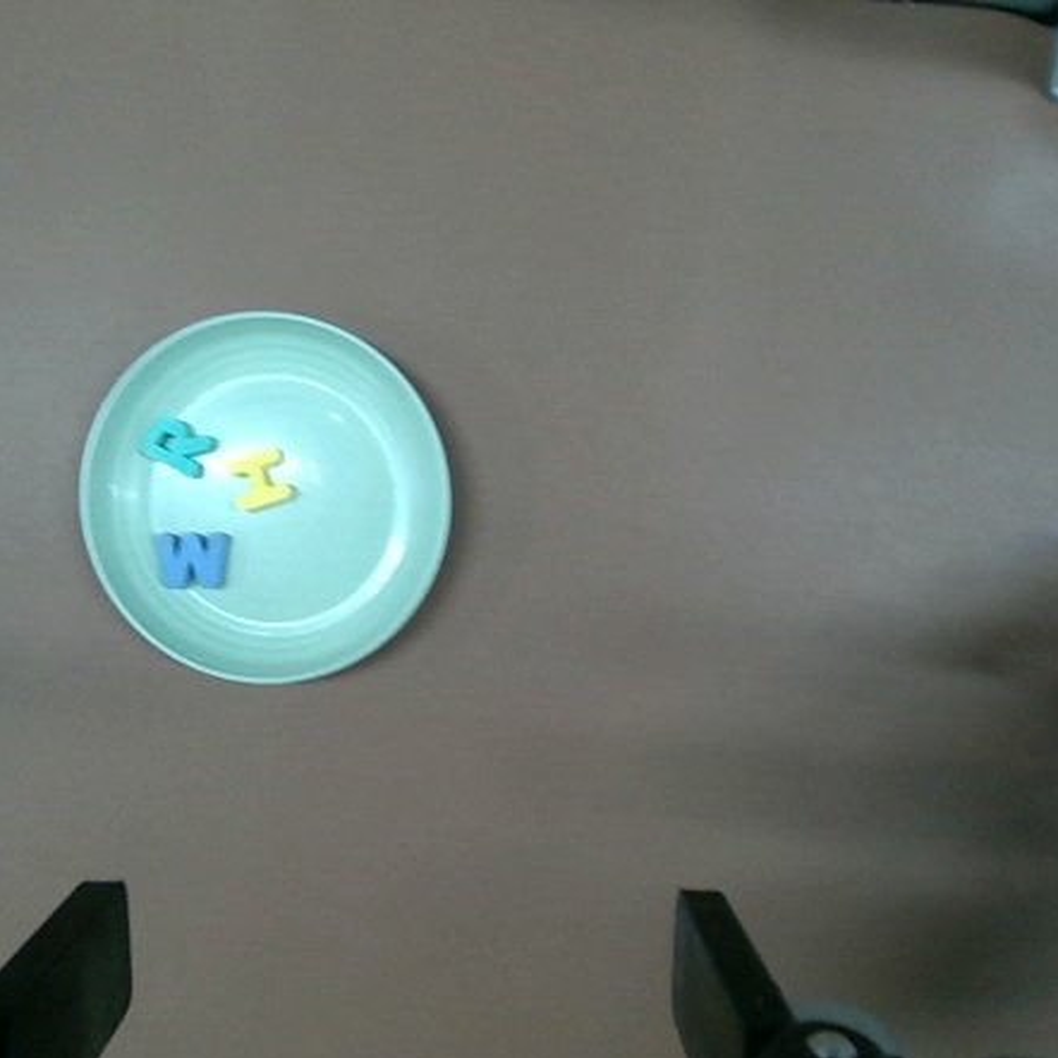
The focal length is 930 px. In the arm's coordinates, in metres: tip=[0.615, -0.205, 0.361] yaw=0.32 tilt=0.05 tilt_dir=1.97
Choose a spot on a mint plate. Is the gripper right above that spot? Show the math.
Mint plate: pixel (360, 525)
Going straight down, the gripper lands at: (448, 670)
Offset right in the image ~ -0.047 m
Offset up in the image ~ 0.084 m
Image right, in the arm's axes = (cos(yaw), sin(yaw)) = (cos(0.32), sin(0.32)) = (0.949, 0.315)
Image up, in the arm's axes = (-sin(yaw), cos(yaw)) = (-0.315, 0.949)
Move = offset right * image right + offset up * image up = -0.047 * (0.949, 0.315) + 0.084 * (-0.315, 0.949) = (-0.071, 0.065) m
Goal = tip + move = (0.615, -0.205) + (-0.071, 0.065) = (0.544, -0.140) m
Length of the move = sqrt((-0.071)**2 + 0.065**2) = 0.096 m
Lined up (within 0.02 m)? 0.096 >= 0.02, so no
